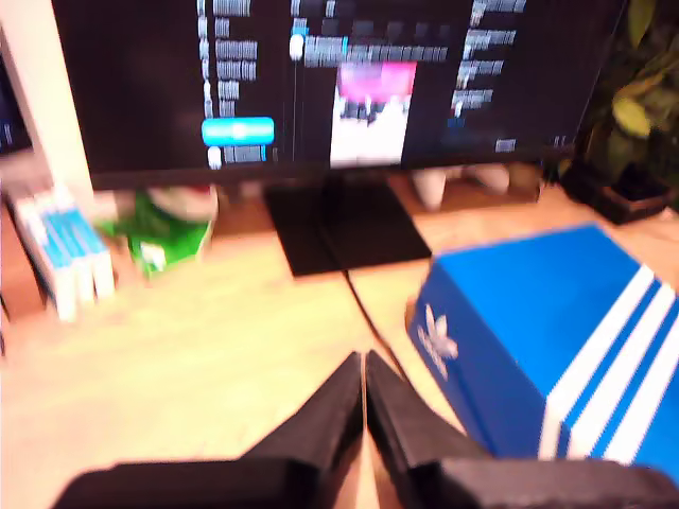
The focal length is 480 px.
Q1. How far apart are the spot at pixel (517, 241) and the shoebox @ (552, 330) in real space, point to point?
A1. 11.2 cm

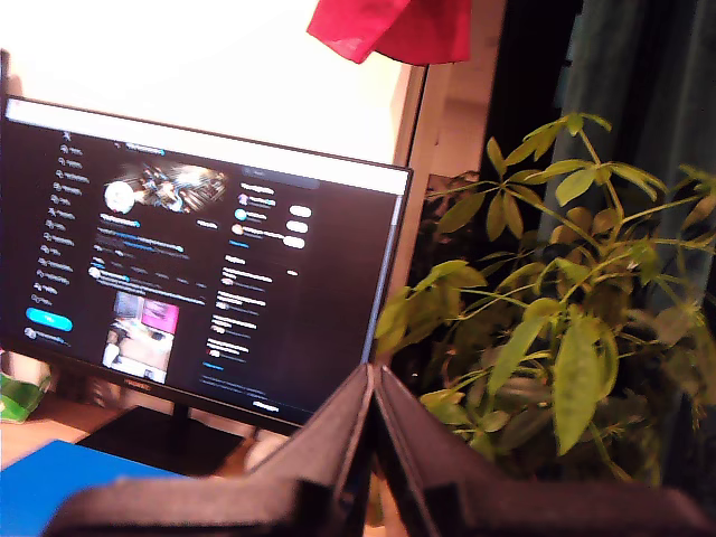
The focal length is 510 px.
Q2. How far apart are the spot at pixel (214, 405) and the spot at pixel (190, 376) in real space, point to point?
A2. 4.5 cm

